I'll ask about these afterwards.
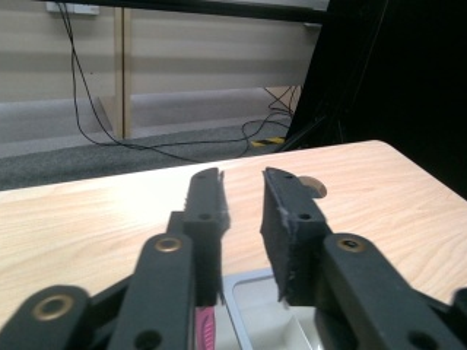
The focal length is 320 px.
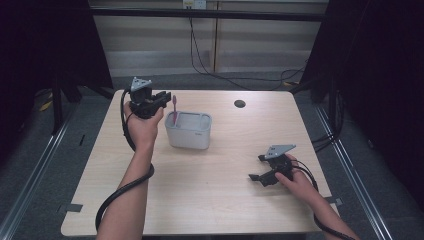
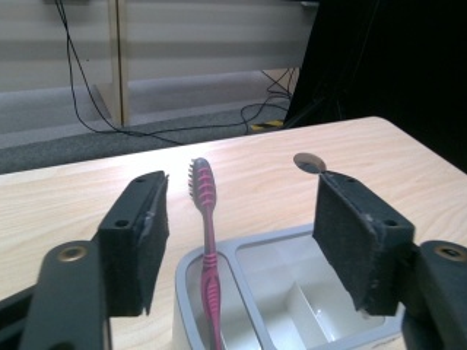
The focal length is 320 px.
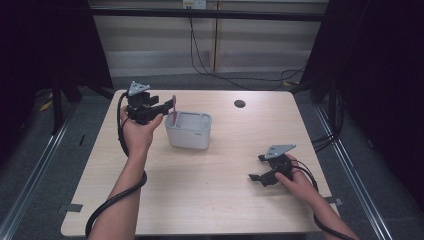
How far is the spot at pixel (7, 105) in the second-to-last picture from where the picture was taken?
53.8 in

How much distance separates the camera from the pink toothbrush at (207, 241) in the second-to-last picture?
7.1 in

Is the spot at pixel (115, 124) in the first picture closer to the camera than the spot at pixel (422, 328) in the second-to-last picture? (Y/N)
N

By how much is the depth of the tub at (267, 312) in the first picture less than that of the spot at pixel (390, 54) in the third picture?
43.3 in

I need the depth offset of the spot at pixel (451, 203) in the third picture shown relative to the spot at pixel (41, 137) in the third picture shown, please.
-36.4 in

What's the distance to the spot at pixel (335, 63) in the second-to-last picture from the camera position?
57.7 in

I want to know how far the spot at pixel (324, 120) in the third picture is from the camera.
63.8 in

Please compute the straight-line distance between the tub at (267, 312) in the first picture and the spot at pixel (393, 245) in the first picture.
9.7 in

